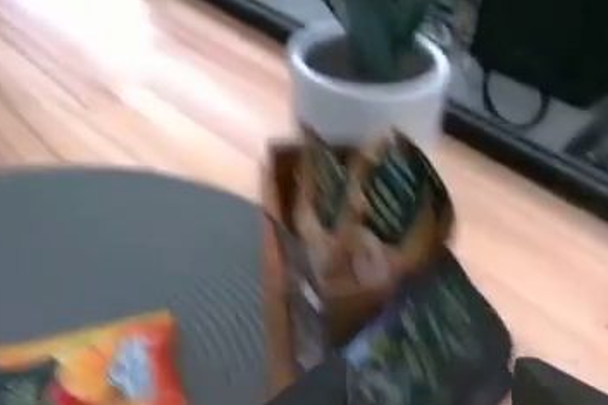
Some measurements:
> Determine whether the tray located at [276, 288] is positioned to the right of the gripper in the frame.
No.
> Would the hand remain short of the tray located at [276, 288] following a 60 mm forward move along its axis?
Yes.
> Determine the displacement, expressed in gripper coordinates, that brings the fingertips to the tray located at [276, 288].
Left 54 mm, down 24 mm and forward 114 mm.
